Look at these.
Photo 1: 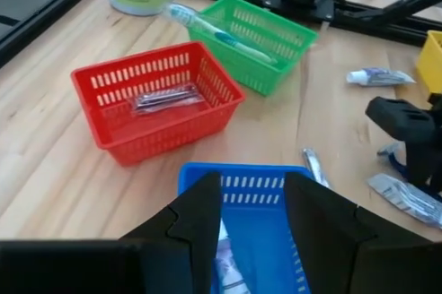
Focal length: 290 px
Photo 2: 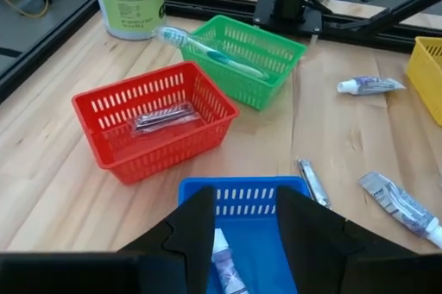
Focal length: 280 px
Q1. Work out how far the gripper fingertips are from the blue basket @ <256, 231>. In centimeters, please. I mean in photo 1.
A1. 17.7 cm

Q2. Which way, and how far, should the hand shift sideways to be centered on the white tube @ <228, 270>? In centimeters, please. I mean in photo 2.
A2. left: 0.5 cm

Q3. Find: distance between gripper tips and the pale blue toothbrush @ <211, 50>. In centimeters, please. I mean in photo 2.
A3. 31.8 cm

